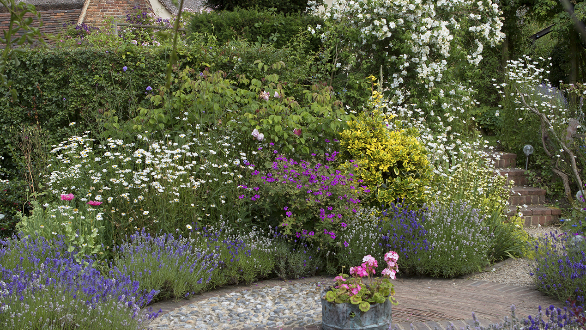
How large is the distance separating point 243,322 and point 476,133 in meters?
5.34

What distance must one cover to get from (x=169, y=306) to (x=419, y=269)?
2.17 meters

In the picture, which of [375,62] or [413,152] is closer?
[413,152]

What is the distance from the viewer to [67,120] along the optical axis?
6826 millimetres

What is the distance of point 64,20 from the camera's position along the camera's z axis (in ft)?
36.2

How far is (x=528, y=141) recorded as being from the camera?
823 centimetres

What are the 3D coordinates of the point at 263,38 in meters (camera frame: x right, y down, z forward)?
(-0.43, -1.87, 7.97)

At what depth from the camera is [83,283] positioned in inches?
130

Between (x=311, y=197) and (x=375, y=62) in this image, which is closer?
(x=311, y=197)

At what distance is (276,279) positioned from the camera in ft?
16.0

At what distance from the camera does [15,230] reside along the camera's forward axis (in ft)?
20.6

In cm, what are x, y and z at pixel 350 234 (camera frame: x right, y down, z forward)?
(51, 61, 488)

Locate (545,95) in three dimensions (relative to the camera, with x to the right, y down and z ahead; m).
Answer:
(4.10, -1.13, 8.73)

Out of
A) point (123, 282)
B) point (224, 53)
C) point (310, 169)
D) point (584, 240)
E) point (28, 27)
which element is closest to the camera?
point (28, 27)

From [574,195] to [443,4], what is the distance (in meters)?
3.22

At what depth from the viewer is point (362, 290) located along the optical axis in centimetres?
345

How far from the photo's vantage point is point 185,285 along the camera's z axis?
426 cm

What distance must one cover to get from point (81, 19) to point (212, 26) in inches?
197

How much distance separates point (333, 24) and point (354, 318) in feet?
17.6

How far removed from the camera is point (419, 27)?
296 inches

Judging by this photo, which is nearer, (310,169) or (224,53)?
(310,169)

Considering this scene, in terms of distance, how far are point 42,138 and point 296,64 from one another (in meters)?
3.37

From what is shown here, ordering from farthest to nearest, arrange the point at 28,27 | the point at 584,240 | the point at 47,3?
the point at 47,3, the point at 584,240, the point at 28,27
